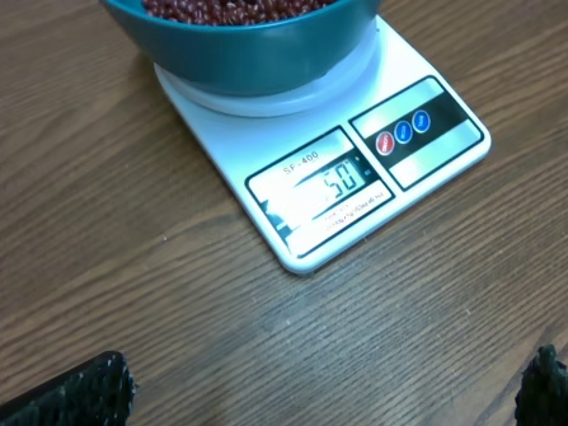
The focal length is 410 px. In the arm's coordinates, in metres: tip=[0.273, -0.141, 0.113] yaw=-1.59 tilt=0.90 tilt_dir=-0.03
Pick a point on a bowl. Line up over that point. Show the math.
Bowl: pixel (259, 59)
Going straight down, the gripper lands at: (326, 402)
Gap right in the picture ≈ -0.033 m
Gap up in the picture ≈ 0.139 m
Picture right, in the arm's axes = (cos(yaw), sin(yaw)) = (cos(-1.59), sin(-1.59)) = (-0.019, -1.000)
Picture up, in the arm's axes = (-sin(yaw), cos(yaw)) = (1.000, -0.019)
Move = gap right × picture right + gap up × picture up = -0.033 × (-0.019, -1.000) + 0.139 × (1.000, -0.019) = (0.140, 0.030) m
New position = tip + move = (0.273, -0.141) + (0.140, 0.030) = (0.413, -0.111) m
Length of the move = √(0.140² + 0.030²) = 0.143 m
Lined up before the move (within 0.02 m)? 0.143 ≥ 0.02, so no
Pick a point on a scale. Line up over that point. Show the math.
Scale: pixel (336, 150)
Going straight down, the gripper lands at: (326, 402)
Gap right in the picture ≈ 0.003 m
Gap up in the picture ≈ 0.136 m
Picture right, in the arm's axes = (cos(yaw), sin(yaw)) = (cos(-1.59), sin(-1.59)) = (-0.019, -1.000)
Picture up, in the arm's axes = (-sin(yaw), cos(yaw)) = (1.000, -0.019)
Move = gap right × picture right + gap up × picture up = 0.003 × (-0.019, -1.000) + 0.136 × (1.000, -0.019) = (0.136, -0.006) m
New position = tip + move = (0.273, -0.141) + (0.136, -0.006) = (0.409, -0.147) m
Length of the move = √(0.136² + (-0.006)²) = 0.136 m
Lined up before the move (within 0.02 m)? 0.136 ≥ 0.02, so no
